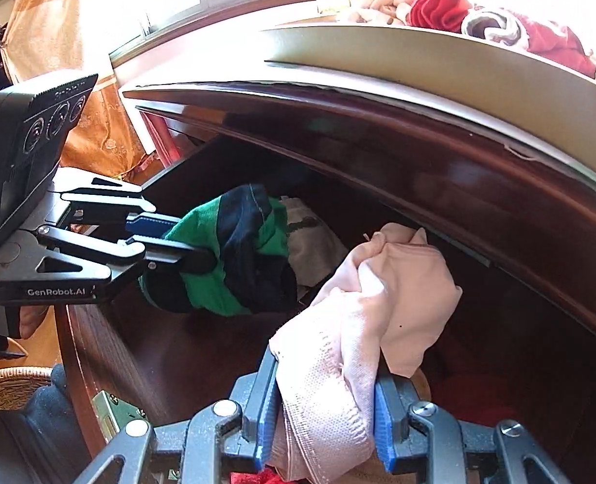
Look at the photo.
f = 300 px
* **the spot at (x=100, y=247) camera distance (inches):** 5.6
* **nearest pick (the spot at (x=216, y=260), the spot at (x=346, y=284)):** spot at (x=346, y=284)
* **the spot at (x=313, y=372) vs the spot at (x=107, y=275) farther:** spot at (x=107, y=275)
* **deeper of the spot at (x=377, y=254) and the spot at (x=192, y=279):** spot at (x=192, y=279)
